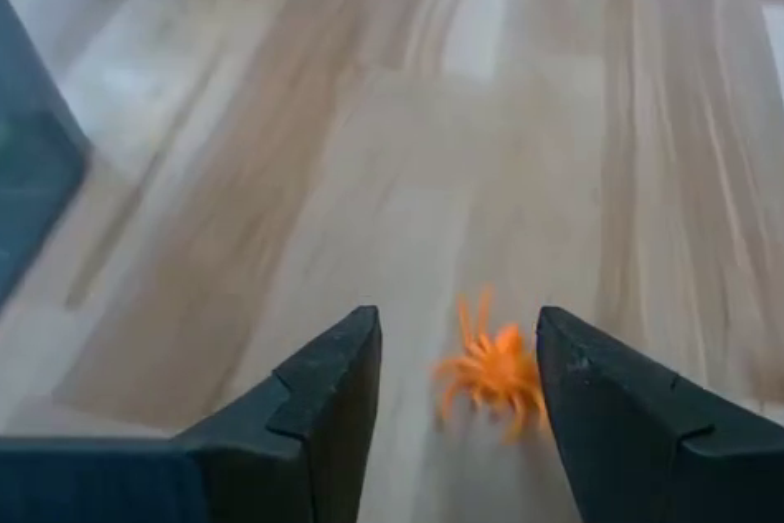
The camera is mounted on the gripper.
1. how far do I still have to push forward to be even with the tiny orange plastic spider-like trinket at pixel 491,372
Still 0.6 cm.
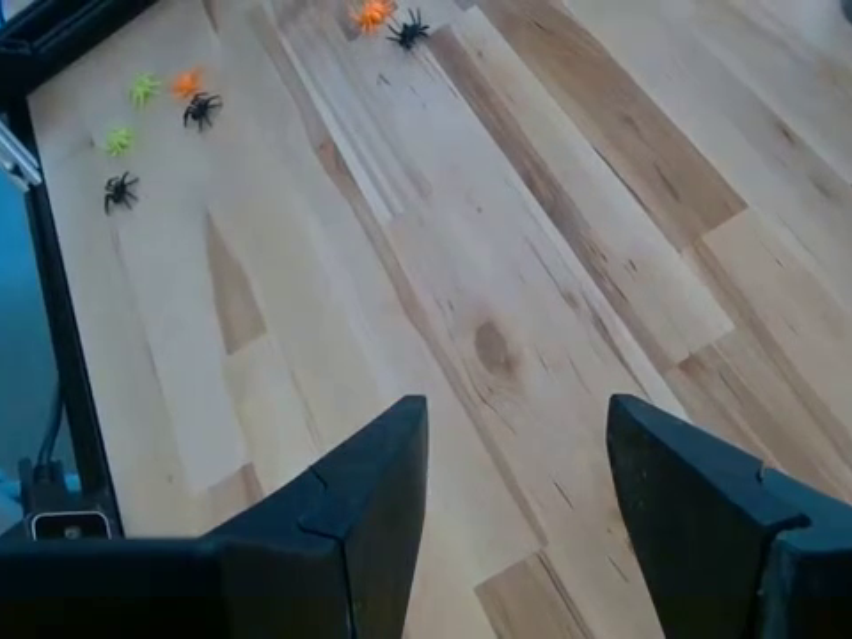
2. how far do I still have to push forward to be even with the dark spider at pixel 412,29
Still 35.5 cm.
